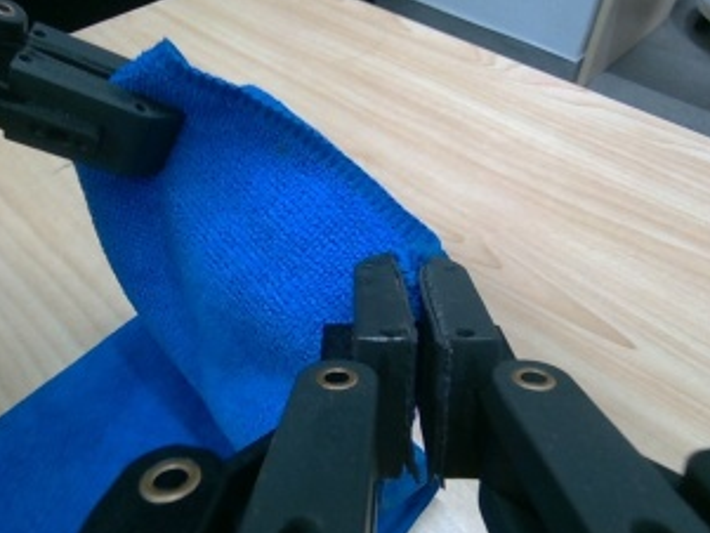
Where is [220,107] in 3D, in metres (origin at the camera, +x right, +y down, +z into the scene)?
(-0.033, -0.039, 0.126)

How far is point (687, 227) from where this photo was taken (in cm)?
28.1

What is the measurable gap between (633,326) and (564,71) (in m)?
1.391

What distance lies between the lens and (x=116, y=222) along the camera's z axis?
0.519ft

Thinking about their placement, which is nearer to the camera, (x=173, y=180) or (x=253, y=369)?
(x=253, y=369)

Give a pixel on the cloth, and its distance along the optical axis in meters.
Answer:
(253, 265), 0.114 meters

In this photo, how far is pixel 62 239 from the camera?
11.21 inches

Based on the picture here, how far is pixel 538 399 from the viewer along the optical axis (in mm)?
63

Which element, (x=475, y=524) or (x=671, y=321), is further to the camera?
(x=671, y=321)

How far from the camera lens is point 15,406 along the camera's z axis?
0.716 ft

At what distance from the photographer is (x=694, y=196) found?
29.7cm

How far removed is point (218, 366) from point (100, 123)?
0.227ft

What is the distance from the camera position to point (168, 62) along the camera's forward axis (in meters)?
0.134

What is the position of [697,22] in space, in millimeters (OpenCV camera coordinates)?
(1121, -800, 1644)

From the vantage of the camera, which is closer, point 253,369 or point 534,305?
point 253,369

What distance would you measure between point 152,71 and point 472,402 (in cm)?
11.7

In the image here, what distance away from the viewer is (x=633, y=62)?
59.04 inches

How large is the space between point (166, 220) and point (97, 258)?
5.94 inches
